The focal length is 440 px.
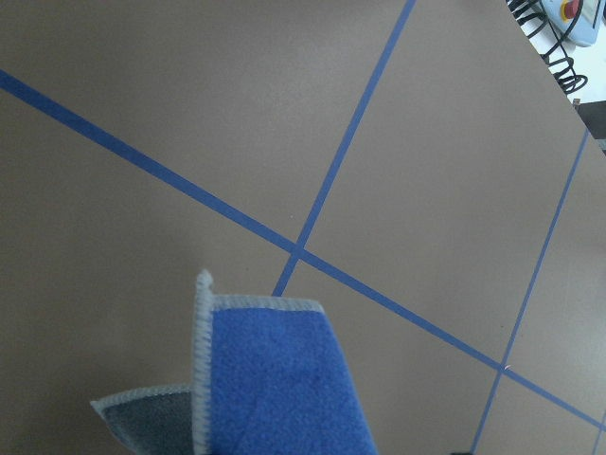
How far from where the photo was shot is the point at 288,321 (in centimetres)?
21.9

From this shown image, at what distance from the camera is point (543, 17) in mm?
741

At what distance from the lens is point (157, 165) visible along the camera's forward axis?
0.329 m

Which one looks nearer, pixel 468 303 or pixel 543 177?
pixel 468 303

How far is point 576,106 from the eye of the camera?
2.811ft

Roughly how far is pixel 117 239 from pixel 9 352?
0.323 feet

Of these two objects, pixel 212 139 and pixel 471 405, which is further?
pixel 471 405

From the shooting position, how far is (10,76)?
0.899 ft

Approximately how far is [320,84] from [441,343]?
1.112ft

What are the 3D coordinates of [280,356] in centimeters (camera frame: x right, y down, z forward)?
(-1.0, 5.8, 20.0)

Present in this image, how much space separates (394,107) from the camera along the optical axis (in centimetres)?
45.7

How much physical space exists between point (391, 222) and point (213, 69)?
237mm

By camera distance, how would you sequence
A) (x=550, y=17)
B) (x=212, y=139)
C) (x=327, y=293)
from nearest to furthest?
(x=212, y=139) → (x=327, y=293) → (x=550, y=17)

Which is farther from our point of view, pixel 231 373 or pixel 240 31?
pixel 240 31

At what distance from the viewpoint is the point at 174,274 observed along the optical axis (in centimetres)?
34.4

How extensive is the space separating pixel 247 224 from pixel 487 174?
0.340 metres

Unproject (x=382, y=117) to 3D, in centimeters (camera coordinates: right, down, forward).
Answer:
(8.0, -11.5, 44.9)

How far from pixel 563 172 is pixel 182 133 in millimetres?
585

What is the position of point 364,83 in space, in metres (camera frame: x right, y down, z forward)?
(0.059, -0.143, 0.432)

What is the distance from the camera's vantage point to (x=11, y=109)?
276 millimetres

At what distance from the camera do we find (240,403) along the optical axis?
0.604 feet

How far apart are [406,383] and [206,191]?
324mm

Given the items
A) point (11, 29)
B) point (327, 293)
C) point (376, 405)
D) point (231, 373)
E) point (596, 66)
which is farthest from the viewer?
point (596, 66)
